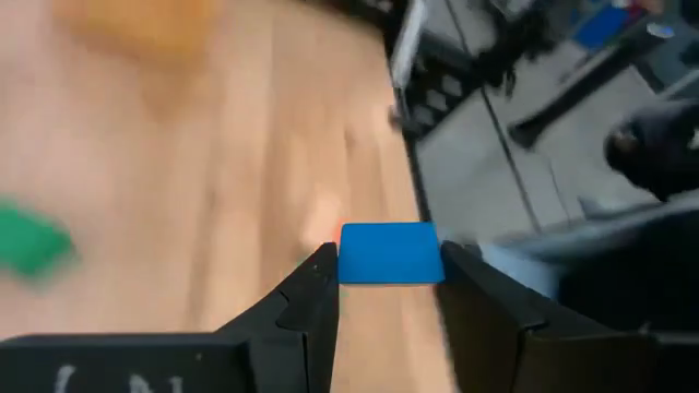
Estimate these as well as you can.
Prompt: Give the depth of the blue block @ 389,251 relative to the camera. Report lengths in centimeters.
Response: approx. 10.0 cm

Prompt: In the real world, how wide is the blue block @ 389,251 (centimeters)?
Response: approx. 2.8 cm

